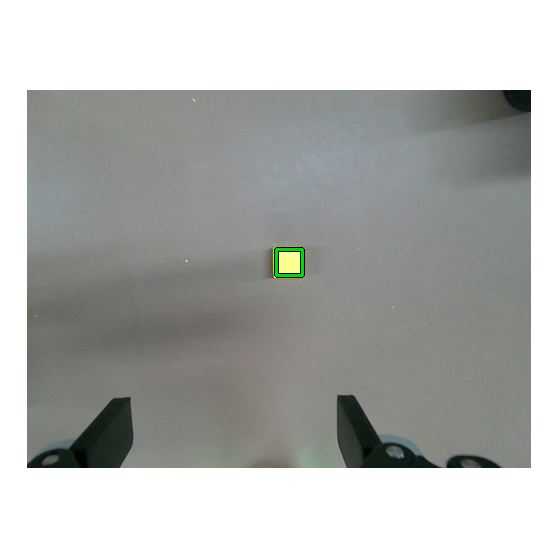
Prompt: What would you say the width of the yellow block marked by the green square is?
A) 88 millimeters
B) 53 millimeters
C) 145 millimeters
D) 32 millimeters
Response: B

